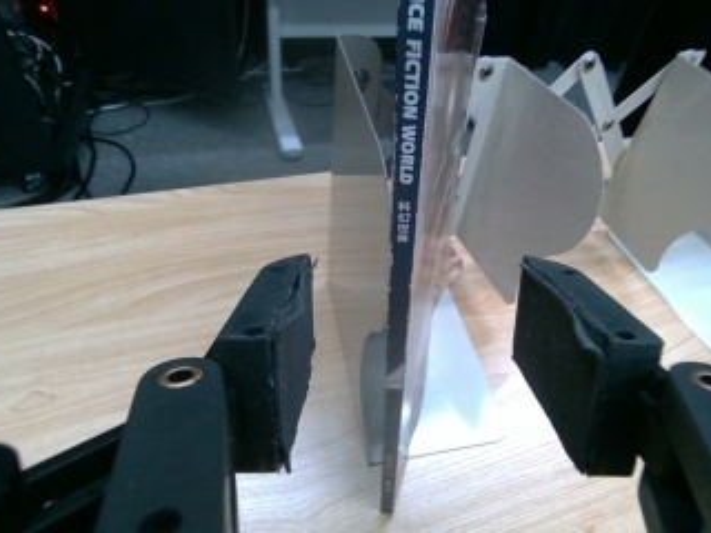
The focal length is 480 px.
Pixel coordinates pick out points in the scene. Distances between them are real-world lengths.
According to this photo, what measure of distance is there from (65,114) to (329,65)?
3.603ft

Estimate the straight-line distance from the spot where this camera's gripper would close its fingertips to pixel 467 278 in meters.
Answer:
0.258

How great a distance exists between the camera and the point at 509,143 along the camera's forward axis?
0.925 feet

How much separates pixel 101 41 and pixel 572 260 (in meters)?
1.812

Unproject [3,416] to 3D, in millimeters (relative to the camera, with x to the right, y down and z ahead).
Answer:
(-189, 81, 262)

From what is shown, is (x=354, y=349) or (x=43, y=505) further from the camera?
(x=354, y=349)

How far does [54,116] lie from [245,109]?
628 millimetres

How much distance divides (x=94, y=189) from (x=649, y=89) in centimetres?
145.9

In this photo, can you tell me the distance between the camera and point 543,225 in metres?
0.269

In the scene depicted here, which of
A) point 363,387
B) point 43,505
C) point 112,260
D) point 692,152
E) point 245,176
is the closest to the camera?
point 43,505

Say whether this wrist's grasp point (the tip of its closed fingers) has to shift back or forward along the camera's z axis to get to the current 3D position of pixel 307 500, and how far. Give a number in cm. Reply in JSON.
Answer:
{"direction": "forward", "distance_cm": 13.0}

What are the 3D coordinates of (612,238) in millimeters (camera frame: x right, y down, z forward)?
(219, -24, 404)

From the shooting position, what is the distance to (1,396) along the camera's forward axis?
27.0cm

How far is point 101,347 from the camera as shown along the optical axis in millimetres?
296

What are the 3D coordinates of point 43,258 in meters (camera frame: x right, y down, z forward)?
(-0.219, -0.005, 0.343)

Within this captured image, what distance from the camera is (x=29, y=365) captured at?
284mm

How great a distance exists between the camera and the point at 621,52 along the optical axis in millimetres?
2420

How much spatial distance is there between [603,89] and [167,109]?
174.0cm

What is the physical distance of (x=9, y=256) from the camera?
34.2 cm

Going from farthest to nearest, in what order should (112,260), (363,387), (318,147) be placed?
(318,147) → (112,260) → (363,387)

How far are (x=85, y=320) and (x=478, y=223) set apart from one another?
26.5cm

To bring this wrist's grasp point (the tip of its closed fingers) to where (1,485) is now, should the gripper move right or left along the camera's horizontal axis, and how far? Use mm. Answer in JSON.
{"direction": "left", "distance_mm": 51}

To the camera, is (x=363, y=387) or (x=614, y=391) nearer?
(x=614, y=391)

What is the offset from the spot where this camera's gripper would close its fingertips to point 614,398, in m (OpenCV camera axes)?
(0.026, 0.012, -0.042)

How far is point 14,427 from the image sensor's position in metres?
0.258

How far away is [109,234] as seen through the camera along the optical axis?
0.365 meters
